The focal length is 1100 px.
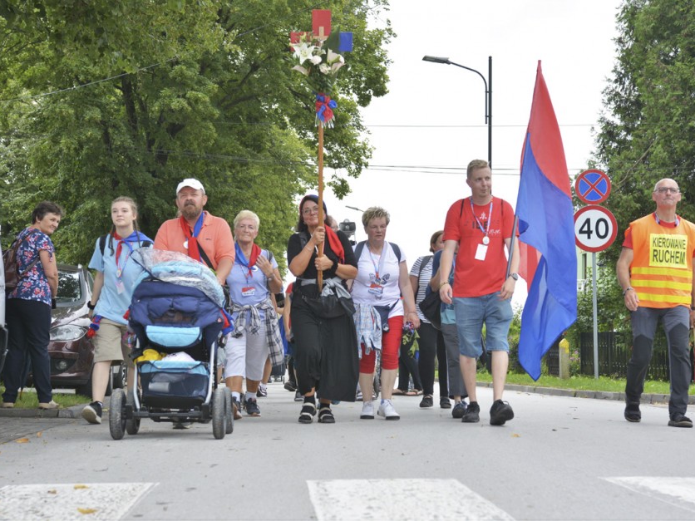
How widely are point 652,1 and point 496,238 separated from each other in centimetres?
2780

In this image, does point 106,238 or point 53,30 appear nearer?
point 106,238

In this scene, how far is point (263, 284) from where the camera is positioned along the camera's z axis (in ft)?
36.1

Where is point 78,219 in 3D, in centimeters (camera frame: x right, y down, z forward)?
(-736, -112, 3006)

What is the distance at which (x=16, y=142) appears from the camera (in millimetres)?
43203

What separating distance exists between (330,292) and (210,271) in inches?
71.0

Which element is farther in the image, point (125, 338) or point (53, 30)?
point (53, 30)

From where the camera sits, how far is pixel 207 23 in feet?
66.3

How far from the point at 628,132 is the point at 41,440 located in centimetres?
3380

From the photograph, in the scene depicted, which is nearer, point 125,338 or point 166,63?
point 125,338

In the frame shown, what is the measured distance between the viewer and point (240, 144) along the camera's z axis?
104 feet

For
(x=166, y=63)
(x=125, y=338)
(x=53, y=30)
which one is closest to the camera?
(x=125, y=338)

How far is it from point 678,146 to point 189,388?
27526mm

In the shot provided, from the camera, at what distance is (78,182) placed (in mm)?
29187

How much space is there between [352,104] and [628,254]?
24.8m

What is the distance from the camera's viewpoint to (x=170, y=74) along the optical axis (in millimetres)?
27064

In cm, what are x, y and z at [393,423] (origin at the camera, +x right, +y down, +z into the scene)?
(42, 149, 1004)

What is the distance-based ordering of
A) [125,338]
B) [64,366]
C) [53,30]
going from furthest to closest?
[53,30], [64,366], [125,338]

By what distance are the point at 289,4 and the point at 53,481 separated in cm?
2572

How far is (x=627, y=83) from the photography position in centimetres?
3974

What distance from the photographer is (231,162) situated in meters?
31.5

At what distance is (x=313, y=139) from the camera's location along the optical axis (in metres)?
34.8

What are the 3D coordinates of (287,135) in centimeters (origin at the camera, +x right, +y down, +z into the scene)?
(-233, -485, 4237)
